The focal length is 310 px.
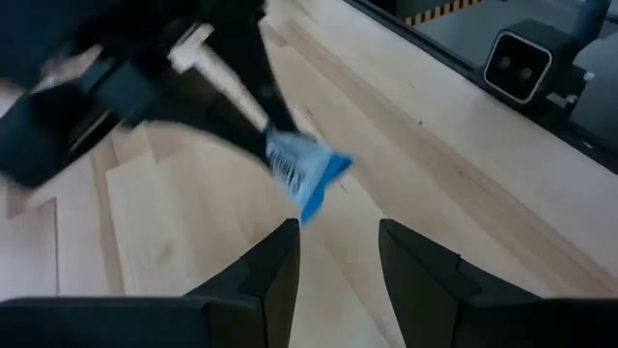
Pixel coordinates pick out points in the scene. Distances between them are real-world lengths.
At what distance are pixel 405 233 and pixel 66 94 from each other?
0.147 meters

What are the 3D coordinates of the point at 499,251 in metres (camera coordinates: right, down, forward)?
(0.112, 0.045, 0.186)

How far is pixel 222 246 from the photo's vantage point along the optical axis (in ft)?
0.712

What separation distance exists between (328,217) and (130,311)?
18.5 cm

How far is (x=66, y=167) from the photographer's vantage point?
0.133 m

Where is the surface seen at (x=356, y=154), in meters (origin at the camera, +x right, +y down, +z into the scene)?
(0.035, -0.018, 0.245)

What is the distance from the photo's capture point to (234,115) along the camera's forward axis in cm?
15.5

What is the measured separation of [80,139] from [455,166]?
22.3cm

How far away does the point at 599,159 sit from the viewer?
210 mm

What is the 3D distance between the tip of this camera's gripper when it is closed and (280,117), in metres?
0.068

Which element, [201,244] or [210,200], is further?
[210,200]

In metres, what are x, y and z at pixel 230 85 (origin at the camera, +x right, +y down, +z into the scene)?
(-0.084, -0.095, 0.323)

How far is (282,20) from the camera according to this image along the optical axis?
15.09 inches

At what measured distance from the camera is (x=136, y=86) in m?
0.124

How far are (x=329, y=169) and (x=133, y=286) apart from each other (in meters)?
0.172

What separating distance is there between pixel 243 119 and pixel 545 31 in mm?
213

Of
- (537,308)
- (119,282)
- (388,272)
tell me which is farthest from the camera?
(119,282)

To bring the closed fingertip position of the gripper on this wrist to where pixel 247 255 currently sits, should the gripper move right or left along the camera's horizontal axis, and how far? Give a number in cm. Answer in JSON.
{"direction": "left", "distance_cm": 2.6}

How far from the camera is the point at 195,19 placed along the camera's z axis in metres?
0.131

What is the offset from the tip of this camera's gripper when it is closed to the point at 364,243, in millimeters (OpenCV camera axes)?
(24, 24, 93)

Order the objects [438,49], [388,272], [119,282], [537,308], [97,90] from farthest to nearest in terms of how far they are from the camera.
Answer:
[438,49] > [119,282] > [97,90] > [388,272] > [537,308]

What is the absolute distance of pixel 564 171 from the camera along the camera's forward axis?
209 mm

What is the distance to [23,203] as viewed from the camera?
27.1 centimetres

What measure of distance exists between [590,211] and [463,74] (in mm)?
145

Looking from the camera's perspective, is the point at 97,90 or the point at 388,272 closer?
the point at 388,272

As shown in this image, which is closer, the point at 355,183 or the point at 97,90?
the point at 97,90

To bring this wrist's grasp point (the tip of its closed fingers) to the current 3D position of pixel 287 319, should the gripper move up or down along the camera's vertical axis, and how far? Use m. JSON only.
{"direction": "down", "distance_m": 0.019}
